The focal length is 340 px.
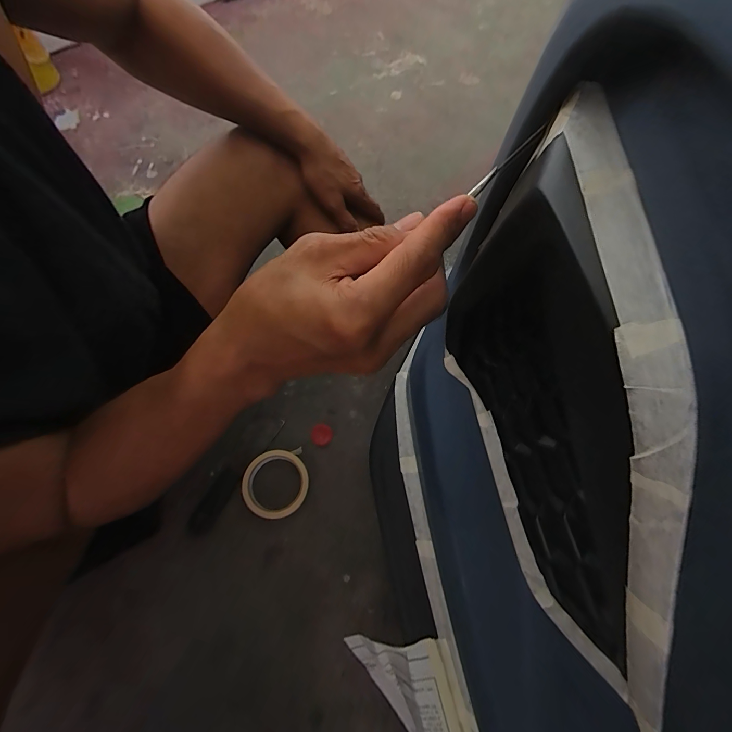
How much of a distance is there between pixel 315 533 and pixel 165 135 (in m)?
1.010

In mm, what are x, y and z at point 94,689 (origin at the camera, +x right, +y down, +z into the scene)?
(-344, 409, 433)

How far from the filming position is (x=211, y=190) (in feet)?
1.392

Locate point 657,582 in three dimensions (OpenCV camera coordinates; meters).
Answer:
(0.101, 0.075, 0.119)

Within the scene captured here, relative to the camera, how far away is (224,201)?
16.81 inches

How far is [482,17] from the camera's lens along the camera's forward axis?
118.2cm

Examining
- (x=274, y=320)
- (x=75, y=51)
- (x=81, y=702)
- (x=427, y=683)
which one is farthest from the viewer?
(x=75, y=51)

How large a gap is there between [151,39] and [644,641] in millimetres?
559

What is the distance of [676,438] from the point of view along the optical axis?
10.4cm

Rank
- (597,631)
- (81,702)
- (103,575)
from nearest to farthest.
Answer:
(597,631), (81,702), (103,575)

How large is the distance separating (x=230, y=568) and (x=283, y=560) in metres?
0.090

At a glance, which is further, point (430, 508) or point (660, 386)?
point (430, 508)

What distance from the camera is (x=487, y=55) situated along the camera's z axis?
3.585 ft

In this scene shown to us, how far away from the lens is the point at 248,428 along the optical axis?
22.43 inches

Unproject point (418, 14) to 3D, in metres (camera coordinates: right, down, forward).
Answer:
(0.185, -1.243, 1.207)

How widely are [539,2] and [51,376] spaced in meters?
1.853

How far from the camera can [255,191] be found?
42.7cm

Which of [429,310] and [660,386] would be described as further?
[429,310]

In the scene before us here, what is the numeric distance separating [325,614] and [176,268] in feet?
1.588

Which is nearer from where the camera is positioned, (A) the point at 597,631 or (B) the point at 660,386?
(B) the point at 660,386

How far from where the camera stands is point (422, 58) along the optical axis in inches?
42.09

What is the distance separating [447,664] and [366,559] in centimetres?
21.9

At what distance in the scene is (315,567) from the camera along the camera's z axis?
0.494 meters
